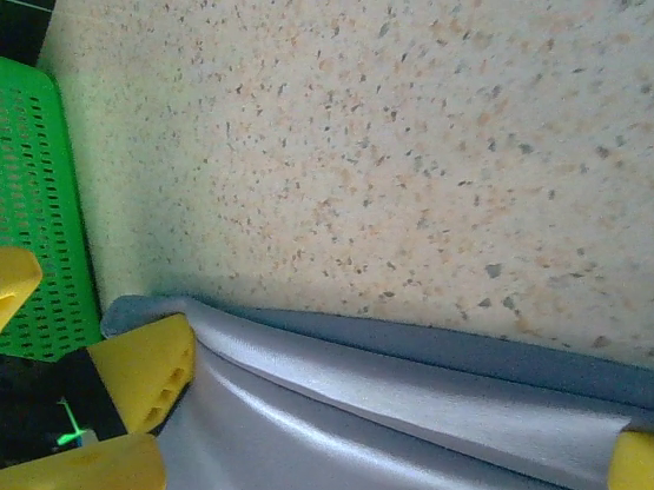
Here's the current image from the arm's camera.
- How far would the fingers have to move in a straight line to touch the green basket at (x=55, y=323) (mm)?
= 366
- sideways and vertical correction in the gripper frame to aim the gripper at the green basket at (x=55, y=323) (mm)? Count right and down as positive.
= [-255, 112]
